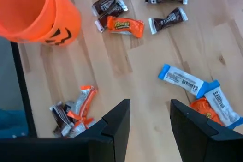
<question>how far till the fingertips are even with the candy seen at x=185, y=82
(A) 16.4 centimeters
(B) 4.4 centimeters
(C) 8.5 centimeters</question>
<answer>A</answer>
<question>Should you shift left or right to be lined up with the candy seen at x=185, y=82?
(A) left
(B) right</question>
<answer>B</answer>
